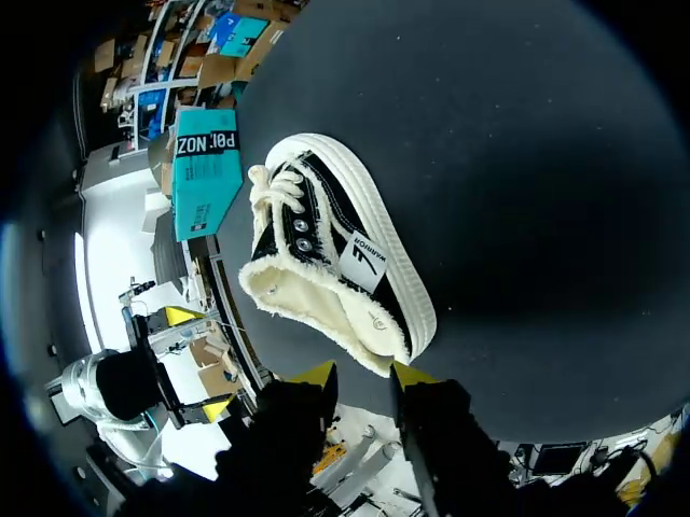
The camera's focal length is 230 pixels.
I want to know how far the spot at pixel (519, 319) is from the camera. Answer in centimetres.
13.6 centimetres.

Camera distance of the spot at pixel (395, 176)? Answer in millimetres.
177 millimetres.

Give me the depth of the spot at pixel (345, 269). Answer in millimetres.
157 millimetres.

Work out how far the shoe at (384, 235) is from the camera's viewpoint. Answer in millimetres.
184 millimetres.

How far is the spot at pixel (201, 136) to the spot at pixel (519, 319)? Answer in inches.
22.8 inches.

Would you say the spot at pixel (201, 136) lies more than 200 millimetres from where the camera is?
Yes.

